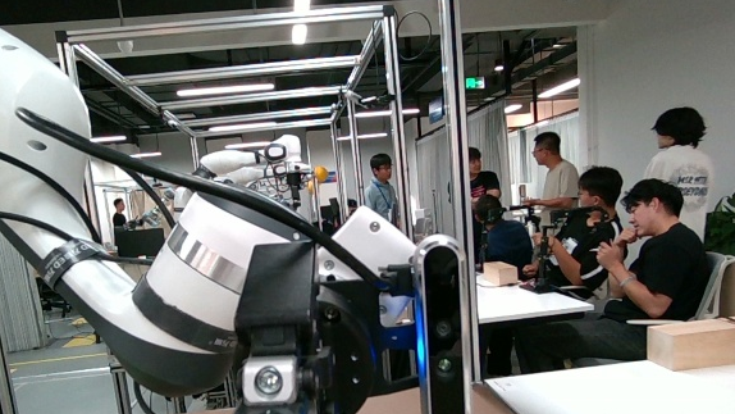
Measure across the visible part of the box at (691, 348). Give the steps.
Physical span ≈ 11.9 cm
Endpoints: (689, 322), (693, 368)
Span in pixels = sqrt((693 - 689)^2 + (368 - 322)^2) = 46 px
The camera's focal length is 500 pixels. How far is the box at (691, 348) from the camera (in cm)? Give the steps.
Depth = focal length * physical span / span in pixels = 500 * 11.9 / 46 = 129.3 cm
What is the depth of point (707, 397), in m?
1.060
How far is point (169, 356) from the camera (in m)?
0.323
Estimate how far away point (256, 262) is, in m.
0.198
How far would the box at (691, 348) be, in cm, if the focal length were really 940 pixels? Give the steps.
Depth = focal length * physical span / span in pixels = 940 * 11.9 / 46 = 243.2 cm
